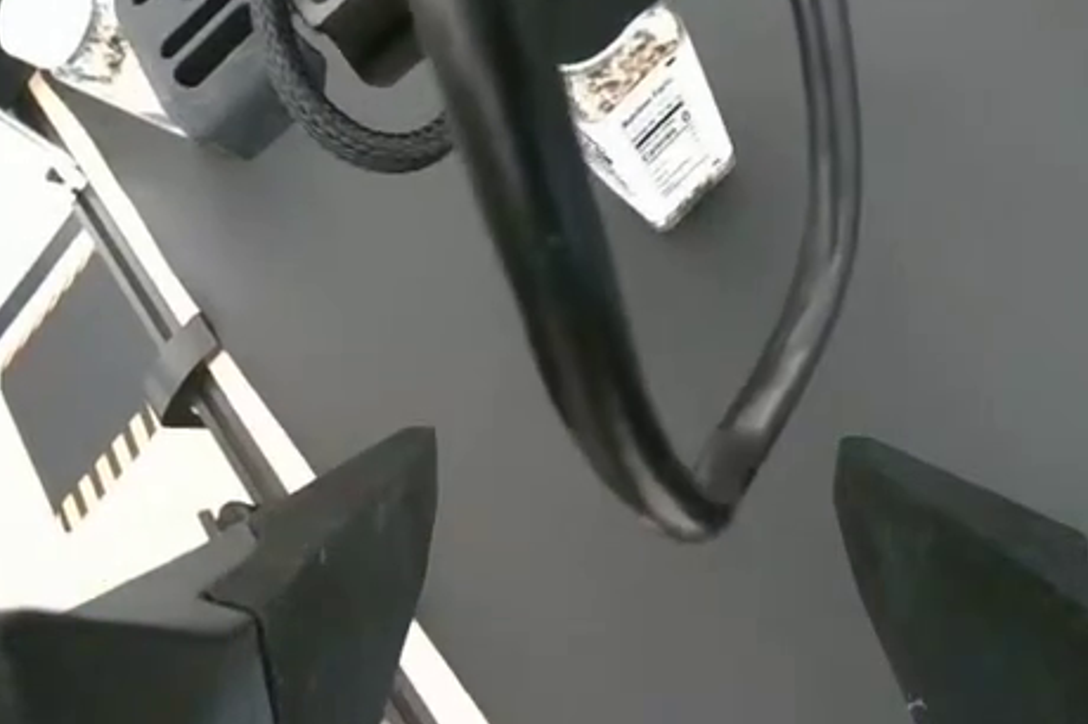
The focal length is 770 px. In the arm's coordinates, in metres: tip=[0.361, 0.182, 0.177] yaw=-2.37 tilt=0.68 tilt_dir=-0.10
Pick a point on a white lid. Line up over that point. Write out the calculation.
White lid: at (43, 17)
Going straight down, the gripper lands at: (839, 446)
Offset right in the image ≈ -0.302 m
Offset up in the image ≈ 0.180 m
Image right, in the arm's axes = (cos(yaw), sin(yaw)) = (cos(-2.37), sin(-2.37)) = (-0.717, -0.697)
Image up, in the arm's axes = (-sin(yaw), cos(yaw)) = (0.697, -0.717)
Move = offset right × image right + offset up × image up = -0.302 × (-0.717, -0.697) + 0.180 × (0.697, -0.717) = (0.342, 0.081) m
Goal = tip + move = (0.361, 0.182) + (0.342, 0.081) = (0.703, 0.263) m
Length of the move = √(0.342² + 0.081²) = 0.351 m
Already lined up (within 0.02 m)? 0.351 ≥ 0.02, so no
